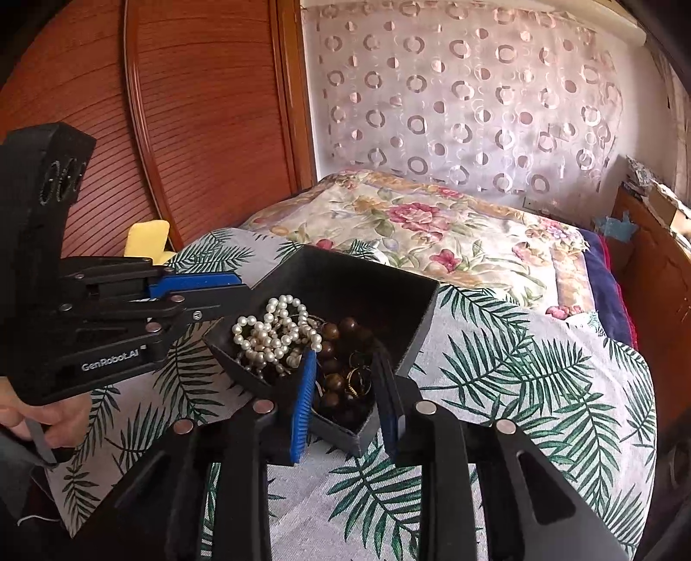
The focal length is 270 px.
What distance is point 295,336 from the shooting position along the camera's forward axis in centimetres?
19.5

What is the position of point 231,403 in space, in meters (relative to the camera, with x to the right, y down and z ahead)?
(-0.090, 0.090, 0.186)

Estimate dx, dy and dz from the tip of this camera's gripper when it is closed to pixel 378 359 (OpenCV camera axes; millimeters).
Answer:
(14, -7, -17)

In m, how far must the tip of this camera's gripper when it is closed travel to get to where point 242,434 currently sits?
0.072

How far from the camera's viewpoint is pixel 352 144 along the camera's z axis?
1.927 metres

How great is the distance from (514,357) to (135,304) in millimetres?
266

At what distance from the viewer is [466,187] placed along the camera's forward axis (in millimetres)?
1709

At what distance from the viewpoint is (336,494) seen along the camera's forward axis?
0.434 ft

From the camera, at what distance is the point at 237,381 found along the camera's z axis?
0.191 metres

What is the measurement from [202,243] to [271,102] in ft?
3.172

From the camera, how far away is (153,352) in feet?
0.275

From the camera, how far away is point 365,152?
1.925 metres

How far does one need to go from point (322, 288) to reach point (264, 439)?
7.36 inches

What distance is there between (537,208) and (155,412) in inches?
85.43

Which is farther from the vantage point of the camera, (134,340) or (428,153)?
(428,153)

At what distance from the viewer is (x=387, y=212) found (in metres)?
1.034

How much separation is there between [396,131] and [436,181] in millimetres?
489

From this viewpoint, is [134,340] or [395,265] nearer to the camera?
[134,340]

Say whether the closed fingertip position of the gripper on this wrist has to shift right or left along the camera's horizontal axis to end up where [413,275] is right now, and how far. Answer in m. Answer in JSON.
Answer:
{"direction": "right", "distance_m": 0.051}

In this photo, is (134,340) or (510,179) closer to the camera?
(134,340)

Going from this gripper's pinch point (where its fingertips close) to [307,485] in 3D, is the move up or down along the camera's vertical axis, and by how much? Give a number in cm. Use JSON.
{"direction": "down", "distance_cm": 8.9}

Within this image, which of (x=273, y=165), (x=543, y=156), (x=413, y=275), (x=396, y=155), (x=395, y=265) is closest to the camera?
(x=413, y=275)

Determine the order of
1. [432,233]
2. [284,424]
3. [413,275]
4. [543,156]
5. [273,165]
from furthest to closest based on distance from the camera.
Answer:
[543,156] > [273,165] > [432,233] > [413,275] > [284,424]

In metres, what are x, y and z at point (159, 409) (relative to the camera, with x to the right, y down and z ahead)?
(-0.165, 0.105, 0.178)

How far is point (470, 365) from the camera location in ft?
0.638

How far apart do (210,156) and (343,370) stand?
998mm

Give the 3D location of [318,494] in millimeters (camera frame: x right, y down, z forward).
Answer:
(-17, 129, 133)
